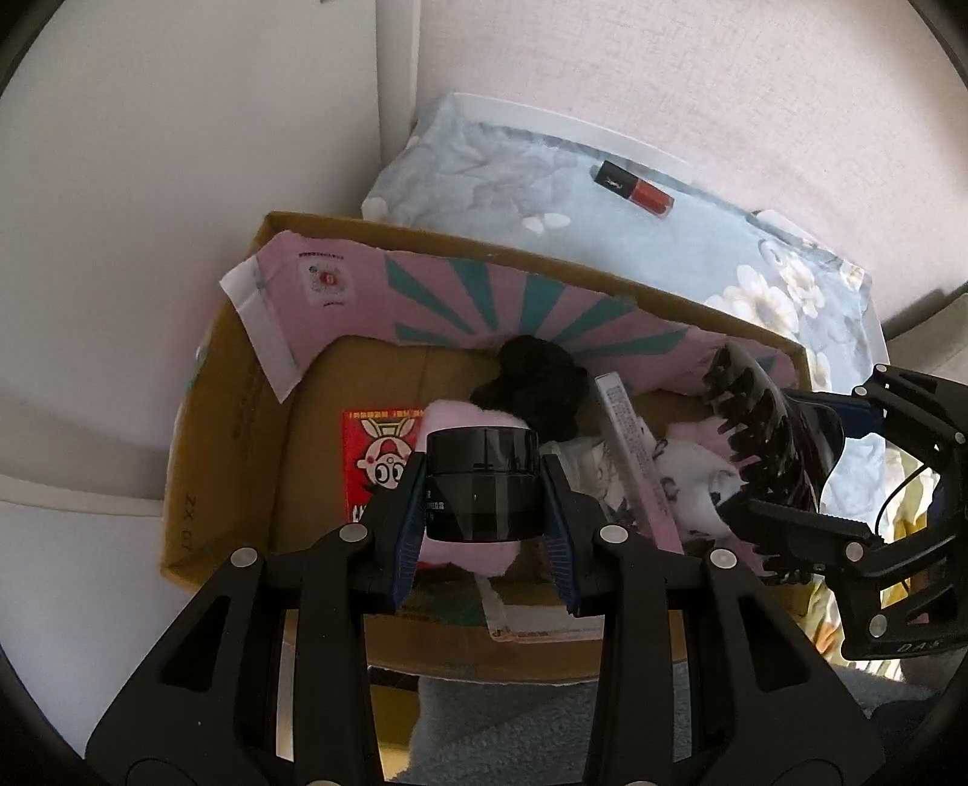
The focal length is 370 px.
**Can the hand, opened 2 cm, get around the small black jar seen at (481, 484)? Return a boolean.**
False

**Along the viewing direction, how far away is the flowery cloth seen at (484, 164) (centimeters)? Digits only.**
32.4

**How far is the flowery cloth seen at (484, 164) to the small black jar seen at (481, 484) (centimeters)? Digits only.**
34.6

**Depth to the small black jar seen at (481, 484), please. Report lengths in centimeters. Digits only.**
10.1

